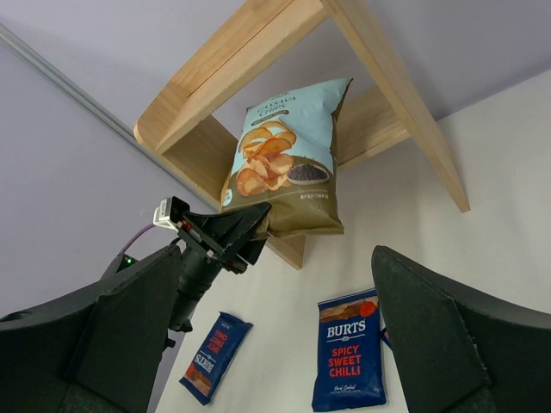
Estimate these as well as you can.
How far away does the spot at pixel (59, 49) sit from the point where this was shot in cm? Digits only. 91.0
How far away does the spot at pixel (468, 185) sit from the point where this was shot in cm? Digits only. 63.1
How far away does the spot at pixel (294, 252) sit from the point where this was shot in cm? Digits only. 81.5
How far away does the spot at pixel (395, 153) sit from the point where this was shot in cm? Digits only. 83.6
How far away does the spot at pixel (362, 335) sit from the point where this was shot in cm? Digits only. 56.5
